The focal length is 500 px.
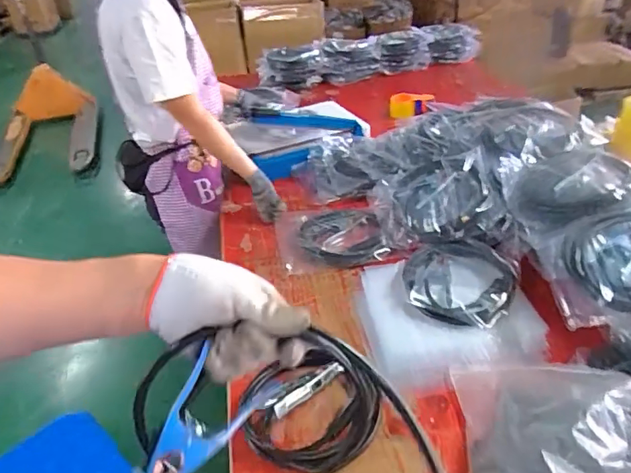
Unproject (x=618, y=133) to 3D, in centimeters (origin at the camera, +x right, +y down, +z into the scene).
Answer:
(76.6, -25.9, 123.0)

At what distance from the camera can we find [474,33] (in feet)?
7.767

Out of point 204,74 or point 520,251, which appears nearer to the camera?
point 520,251

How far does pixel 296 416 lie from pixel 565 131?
0.979m

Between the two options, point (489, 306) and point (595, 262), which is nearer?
point (595, 262)

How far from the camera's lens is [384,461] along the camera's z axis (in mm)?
726

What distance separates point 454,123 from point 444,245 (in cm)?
43.0

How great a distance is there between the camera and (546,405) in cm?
69.9

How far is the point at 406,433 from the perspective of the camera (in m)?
0.787

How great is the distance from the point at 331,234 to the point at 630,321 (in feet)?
2.159

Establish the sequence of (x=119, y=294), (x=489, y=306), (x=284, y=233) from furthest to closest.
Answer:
(x=284, y=233), (x=489, y=306), (x=119, y=294)

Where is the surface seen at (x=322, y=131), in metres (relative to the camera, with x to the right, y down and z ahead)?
(0.024, -0.325, 1.531)

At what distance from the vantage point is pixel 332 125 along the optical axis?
60.89 inches

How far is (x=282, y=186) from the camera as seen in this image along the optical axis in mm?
1472

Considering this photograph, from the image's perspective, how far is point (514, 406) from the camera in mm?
715

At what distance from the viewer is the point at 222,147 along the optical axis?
118.4cm

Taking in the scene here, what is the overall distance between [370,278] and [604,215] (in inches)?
18.97

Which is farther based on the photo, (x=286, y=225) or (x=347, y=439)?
(x=286, y=225)

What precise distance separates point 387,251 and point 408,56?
1.403 meters

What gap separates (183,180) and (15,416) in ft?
3.551

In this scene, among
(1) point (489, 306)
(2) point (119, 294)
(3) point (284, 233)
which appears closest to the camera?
(2) point (119, 294)

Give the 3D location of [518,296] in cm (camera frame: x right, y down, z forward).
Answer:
(41.1, 12.1, 98.8)

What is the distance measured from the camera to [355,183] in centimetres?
136.5
